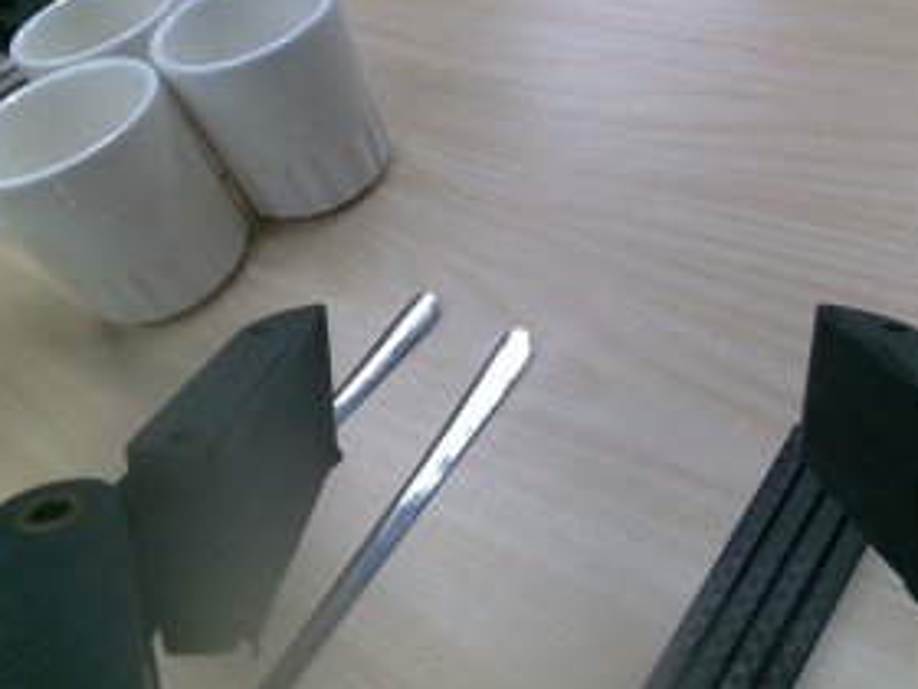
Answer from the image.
1. Give me the width of the white cup seen at column 80, row 165, please. Give it in centimeters.
5.7cm
